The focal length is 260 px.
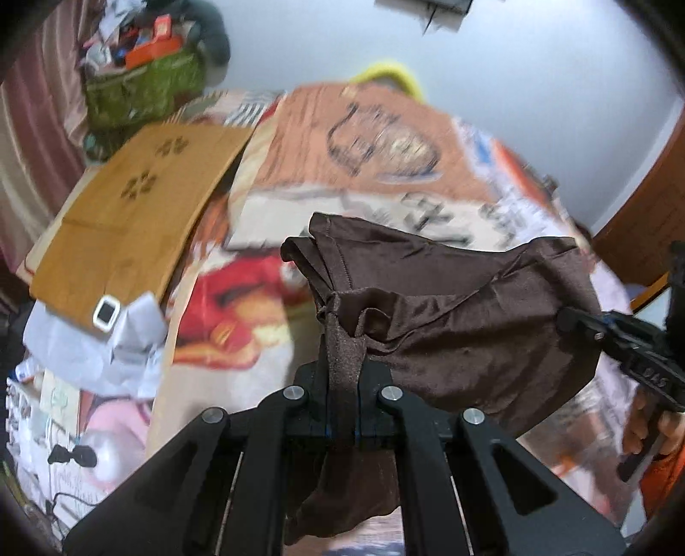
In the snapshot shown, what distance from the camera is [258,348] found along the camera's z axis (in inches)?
7.52

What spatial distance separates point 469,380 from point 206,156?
543 millimetres

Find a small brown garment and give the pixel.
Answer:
(450,312)

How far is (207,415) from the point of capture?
0.198ft

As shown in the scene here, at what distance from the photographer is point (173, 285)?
0.316 meters

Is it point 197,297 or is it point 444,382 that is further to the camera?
point 197,297

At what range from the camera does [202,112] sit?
571 millimetres

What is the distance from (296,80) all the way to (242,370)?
4.703 ft

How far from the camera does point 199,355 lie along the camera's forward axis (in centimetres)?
17.6

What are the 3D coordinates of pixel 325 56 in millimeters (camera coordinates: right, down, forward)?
(-89, -1090, 971)

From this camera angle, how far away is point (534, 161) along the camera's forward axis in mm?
1270

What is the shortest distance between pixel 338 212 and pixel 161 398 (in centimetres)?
32.1

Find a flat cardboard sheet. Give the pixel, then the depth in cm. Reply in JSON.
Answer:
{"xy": [129, 218], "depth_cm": 32.0}

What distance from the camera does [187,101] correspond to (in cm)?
65.1

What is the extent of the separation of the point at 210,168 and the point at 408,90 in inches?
45.98

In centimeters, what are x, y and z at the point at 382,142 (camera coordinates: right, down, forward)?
(7.8, -26.4, 47.2)

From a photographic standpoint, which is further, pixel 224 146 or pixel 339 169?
pixel 224 146

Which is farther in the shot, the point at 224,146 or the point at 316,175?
the point at 224,146

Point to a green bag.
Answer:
(141, 90)

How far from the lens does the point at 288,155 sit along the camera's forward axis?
408 millimetres
